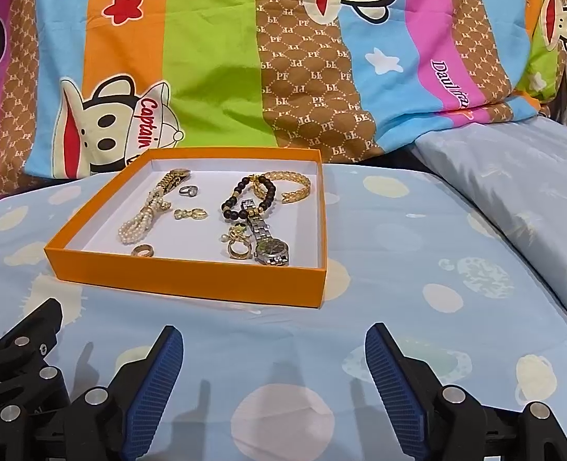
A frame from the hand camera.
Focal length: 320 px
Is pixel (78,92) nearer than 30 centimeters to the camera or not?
No.
